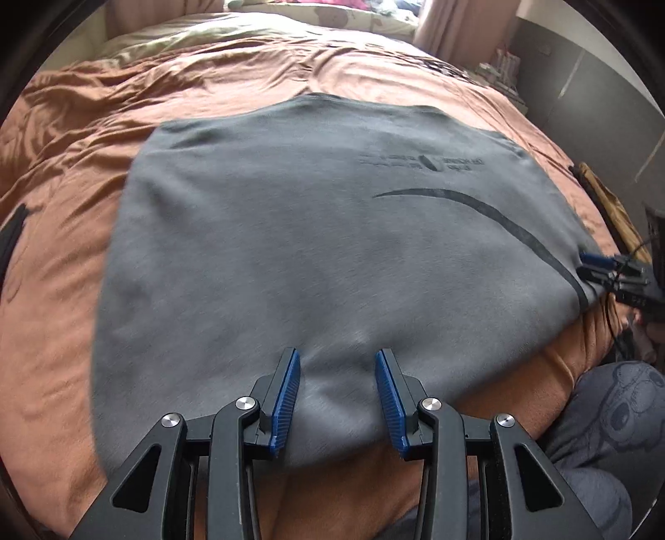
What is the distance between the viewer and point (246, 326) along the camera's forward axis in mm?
119

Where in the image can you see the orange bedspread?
(62,266)

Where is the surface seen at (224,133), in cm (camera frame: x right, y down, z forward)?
(-10.5, -15.0, 19.9)

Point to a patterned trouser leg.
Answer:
(614, 416)

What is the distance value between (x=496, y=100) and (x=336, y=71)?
0.453 metres

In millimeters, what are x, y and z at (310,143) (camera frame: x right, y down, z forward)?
(-20, -129, 202)

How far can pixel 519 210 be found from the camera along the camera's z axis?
0.682 feet

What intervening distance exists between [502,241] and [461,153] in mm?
133

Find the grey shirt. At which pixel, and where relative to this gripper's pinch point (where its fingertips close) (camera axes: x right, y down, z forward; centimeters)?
(316, 249), offset (-0.9, -5.7, 1.6)

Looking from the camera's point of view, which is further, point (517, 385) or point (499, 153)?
point (499, 153)

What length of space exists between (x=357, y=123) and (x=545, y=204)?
0.249 m

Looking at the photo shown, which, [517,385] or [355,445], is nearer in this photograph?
[355,445]

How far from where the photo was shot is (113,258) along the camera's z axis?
0.374 ft

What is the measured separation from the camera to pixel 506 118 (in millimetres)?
429

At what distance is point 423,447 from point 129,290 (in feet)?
0.513

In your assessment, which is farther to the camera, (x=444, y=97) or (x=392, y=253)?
(x=444, y=97)

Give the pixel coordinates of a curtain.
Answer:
(457, 29)

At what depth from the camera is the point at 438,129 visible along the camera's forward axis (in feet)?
0.860

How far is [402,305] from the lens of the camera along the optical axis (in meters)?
0.136

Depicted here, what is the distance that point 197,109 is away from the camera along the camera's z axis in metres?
0.257

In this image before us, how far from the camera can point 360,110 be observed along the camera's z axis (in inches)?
9.84
